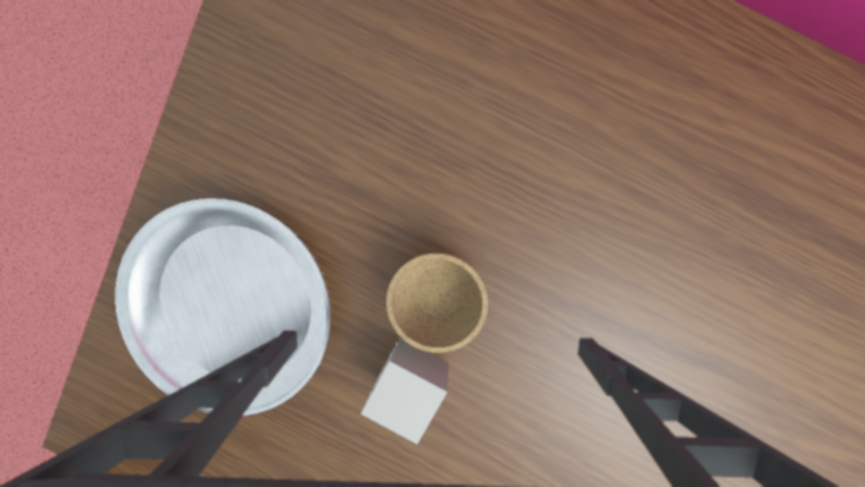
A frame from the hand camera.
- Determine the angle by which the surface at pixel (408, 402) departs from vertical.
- 90 degrees.
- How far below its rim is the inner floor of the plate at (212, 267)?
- 2 cm.
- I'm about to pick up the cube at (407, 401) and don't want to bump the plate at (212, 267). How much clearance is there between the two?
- 5 cm.
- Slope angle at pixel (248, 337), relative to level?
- 0 degrees.
